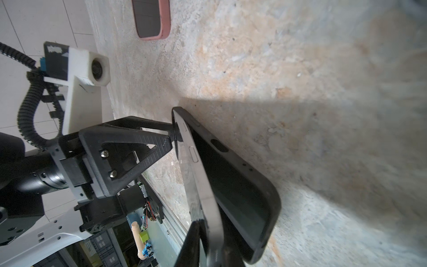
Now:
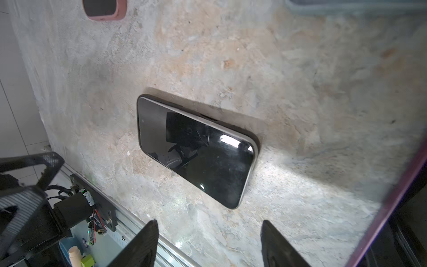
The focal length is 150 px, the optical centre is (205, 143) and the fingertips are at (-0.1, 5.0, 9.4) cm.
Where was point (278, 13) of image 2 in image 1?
[382, 20]
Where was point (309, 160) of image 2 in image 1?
[414, 257]
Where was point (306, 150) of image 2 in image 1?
[412, 242]
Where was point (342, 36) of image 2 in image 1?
out of view
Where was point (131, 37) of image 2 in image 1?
[174, 56]
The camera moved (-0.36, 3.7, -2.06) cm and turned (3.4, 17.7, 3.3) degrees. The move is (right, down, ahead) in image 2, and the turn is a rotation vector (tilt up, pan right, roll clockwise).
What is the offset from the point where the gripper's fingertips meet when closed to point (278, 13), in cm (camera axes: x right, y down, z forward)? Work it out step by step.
In image 1: (382, 20)
Lens distortion: small, but non-square pixels can throw off triangulation
Estimated depth ≈ 9.9 cm
Right of the camera ≈ 4.8 cm
Down from the camera ≈ -8.1 cm
Offset = (right, down, depth) − fingertips = (4.8, -8.1, 9.9) − (-0.1, 5.0, 9.4) = (4.9, -13.1, 0.5) cm
If I closed now, would that point be between the fingertips? no
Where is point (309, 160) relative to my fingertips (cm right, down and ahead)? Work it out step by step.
In image 1: (414, 257)
Lens distortion: small, but non-square pixels can throw off triangulation
Estimated depth ≈ 11.3 cm
Right of the camera ≈ 7.9 cm
Down from the camera ≈ 1.1 cm
Offset = (right, down, depth) − fingertips = (7.9, 1.1, 11.3) − (-0.1, 5.0, 9.4) = (8.0, -3.9, 1.9) cm
If I closed now, would that point be between the fingertips? no
